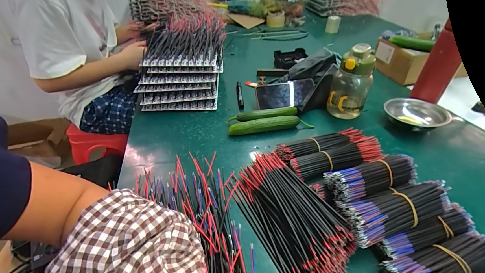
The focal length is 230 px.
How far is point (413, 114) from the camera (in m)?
0.531
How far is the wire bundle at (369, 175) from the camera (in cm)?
37.3
